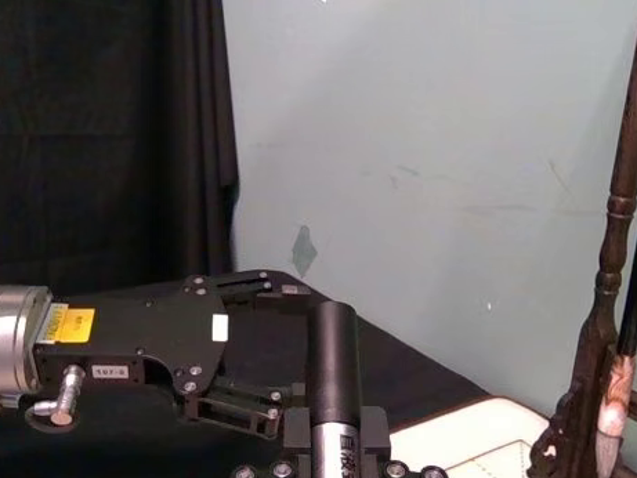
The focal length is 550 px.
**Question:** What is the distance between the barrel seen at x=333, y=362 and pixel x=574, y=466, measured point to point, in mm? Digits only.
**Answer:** 223

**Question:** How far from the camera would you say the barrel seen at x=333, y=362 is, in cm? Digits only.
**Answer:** 16.9

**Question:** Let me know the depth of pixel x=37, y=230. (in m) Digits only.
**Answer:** 0.823

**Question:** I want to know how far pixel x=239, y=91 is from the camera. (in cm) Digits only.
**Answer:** 90.5

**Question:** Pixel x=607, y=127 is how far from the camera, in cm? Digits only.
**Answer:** 39.5

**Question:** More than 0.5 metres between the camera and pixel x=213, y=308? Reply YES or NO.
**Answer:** NO

